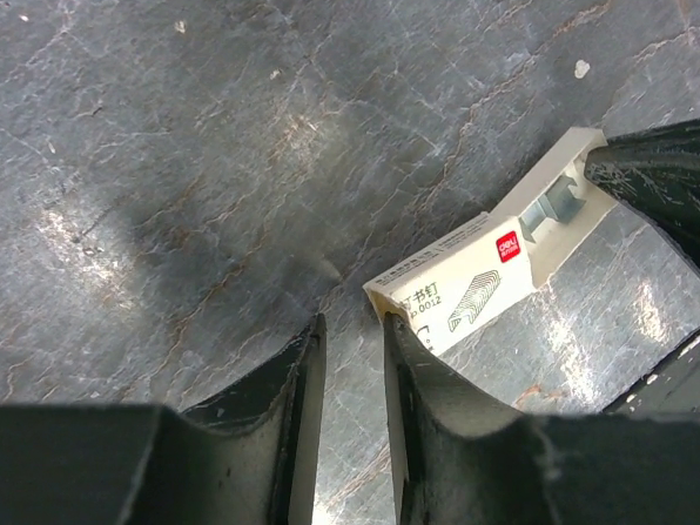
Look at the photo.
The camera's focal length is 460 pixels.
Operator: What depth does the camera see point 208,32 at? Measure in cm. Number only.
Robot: 12.2
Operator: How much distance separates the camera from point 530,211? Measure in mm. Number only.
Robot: 162
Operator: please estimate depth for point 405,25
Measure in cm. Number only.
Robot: 13.9
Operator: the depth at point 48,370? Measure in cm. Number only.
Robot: 12.7
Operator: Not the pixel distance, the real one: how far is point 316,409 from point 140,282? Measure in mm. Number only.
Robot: 63
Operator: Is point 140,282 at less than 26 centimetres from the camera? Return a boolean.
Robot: true
